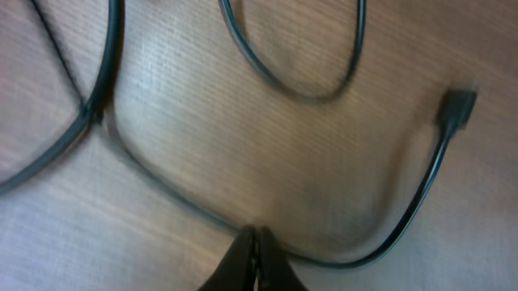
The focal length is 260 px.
length estimate for the plug located at column 459, row 98: 2 cm
